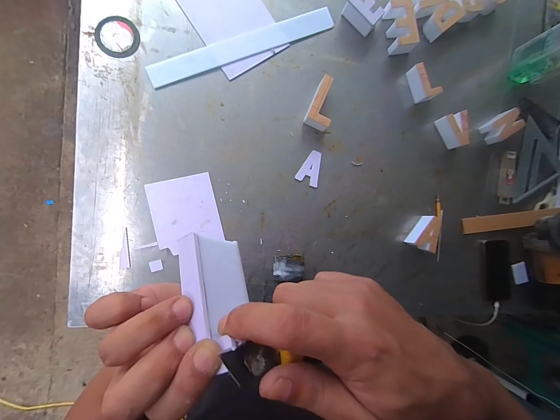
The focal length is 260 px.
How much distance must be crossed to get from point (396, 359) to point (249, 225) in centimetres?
48.6

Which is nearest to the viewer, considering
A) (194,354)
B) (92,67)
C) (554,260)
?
(194,354)

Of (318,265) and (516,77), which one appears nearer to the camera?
(318,265)

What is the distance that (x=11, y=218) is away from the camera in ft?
4.077

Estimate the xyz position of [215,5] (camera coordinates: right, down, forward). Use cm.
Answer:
(-15.0, -47.7, 60.3)

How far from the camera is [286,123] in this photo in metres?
0.632

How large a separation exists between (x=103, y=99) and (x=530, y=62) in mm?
1092

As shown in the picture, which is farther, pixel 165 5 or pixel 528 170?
pixel 528 170

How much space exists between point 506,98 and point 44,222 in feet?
6.296

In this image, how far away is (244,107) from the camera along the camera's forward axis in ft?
2.016

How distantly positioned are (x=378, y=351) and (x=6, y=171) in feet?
5.699

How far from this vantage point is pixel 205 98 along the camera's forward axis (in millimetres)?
598

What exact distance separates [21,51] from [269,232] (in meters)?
1.617

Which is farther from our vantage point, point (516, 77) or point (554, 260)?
point (516, 77)

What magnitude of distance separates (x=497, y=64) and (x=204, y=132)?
0.866 metres

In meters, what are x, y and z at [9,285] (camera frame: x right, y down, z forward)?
(-1.285, 0.360, 1.231)

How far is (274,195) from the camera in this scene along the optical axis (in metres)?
0.616

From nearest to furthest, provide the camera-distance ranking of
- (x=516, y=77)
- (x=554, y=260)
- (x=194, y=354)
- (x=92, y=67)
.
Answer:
(x=194, y=354)
(x=92, y=67)
(x=554, y=260)
(x=516, y=77)

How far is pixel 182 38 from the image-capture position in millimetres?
593

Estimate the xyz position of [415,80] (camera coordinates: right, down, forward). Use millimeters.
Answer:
(345, -329, 661)

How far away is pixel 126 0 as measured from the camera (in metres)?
0.578

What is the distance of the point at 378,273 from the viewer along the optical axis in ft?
2.104

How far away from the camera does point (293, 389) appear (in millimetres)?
131
